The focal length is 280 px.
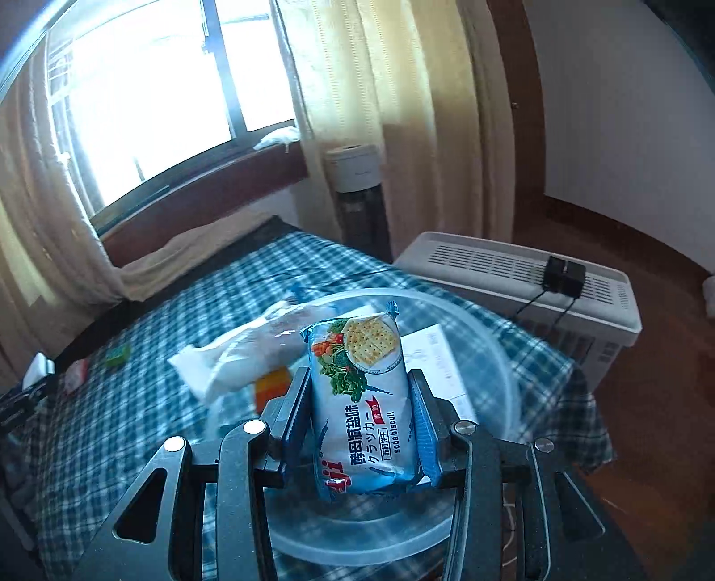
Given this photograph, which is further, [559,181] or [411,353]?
[559,181]

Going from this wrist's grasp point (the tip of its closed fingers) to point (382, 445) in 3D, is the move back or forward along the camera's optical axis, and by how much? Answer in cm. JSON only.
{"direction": "back", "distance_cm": 4.1}

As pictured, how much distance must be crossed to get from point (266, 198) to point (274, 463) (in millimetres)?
673

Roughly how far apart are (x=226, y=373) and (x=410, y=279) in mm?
212

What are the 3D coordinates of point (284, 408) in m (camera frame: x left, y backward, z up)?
(0.025, -0.087, -0.036)

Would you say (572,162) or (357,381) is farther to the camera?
(572,162)

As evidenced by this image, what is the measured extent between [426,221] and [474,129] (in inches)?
15.68

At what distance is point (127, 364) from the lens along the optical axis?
301 millimetres

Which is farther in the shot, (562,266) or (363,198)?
(363,198)

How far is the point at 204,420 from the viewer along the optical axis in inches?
8.38

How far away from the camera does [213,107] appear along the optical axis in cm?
54.0

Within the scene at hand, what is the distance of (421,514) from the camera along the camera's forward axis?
0.129 meters

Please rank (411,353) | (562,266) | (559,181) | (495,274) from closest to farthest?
(411,353) → (562,266) → (495,274) → (559,181)

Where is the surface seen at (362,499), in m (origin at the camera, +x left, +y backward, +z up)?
(-0.003, -0.146, -0.127)

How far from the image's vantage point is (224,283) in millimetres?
414

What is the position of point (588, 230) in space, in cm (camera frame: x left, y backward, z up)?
(-191.8, -162.4, 60.5)

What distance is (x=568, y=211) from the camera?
173.9cm

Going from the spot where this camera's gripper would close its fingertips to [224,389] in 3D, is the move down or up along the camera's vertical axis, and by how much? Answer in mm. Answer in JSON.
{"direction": "down", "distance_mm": 25}

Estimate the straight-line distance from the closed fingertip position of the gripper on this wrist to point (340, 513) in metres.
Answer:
0.100

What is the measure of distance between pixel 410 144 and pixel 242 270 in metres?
0.641

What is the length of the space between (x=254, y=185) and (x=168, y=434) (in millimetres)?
569

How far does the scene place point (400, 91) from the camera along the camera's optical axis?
24.87 inches

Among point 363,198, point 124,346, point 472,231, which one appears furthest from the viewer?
point 472,231

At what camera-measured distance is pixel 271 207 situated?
64.7cm

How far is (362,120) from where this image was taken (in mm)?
570

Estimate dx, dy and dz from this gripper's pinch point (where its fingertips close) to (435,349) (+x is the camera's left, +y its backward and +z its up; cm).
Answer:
(-4.8, -3.8, 0.7)

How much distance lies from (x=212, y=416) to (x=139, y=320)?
1.222 feet
